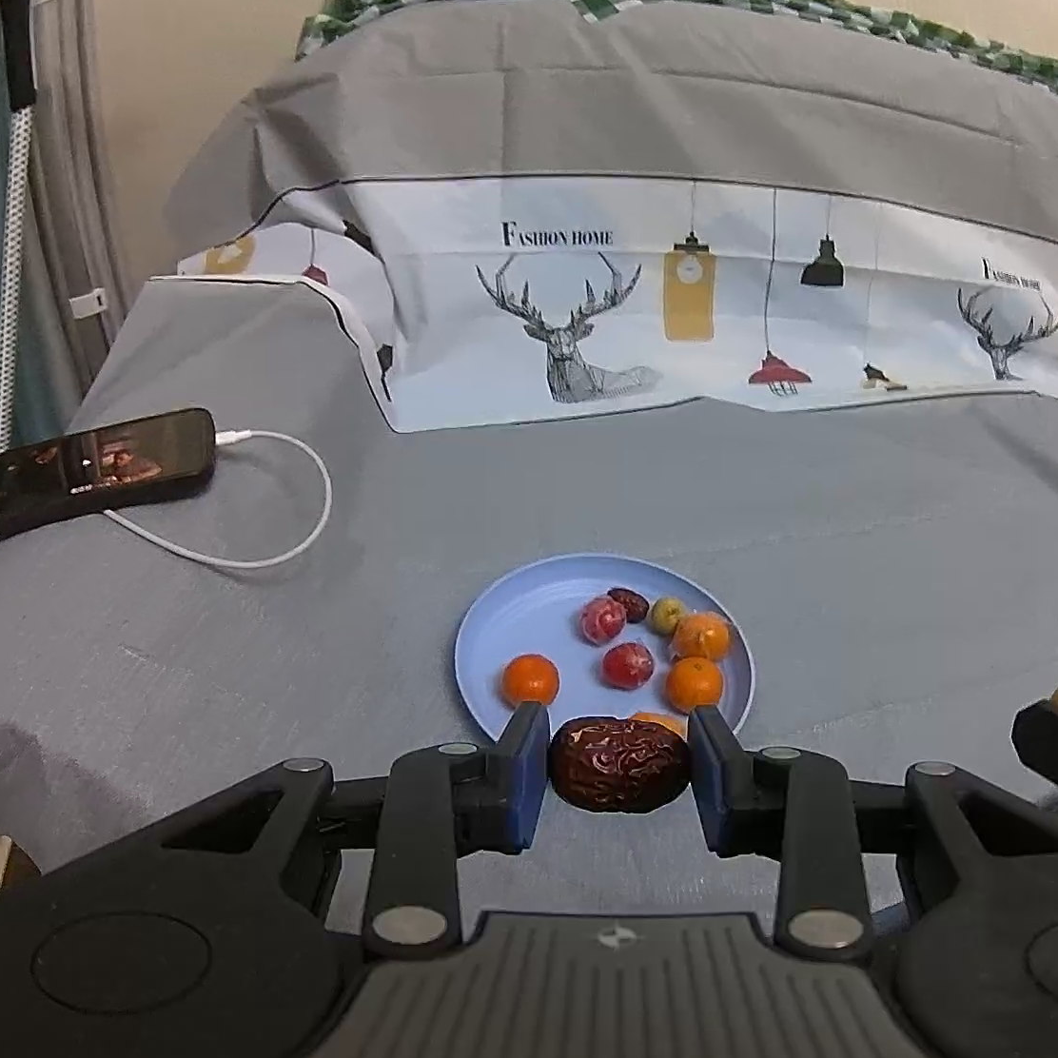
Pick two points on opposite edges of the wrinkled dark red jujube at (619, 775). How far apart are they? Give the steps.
Actual size ≈ 1.9 cm
Opposite edges: (619, 718), (619, 813)
Size in the image = 813 − 718 = 95 px
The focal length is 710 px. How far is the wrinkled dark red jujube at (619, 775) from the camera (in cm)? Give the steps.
Distance = focal length × actual size ÷ size in the image = 710 × 1.9 ÷ 95 = 14.2 cm
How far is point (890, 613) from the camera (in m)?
0.548
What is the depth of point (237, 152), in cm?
63.2
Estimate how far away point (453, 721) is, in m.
0.420
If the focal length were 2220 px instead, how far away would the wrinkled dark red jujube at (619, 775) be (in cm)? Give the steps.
Distance = focal length × actual size ÷ size in the image = 2220 × 1.9 ÷ 95 = 44.4 cm
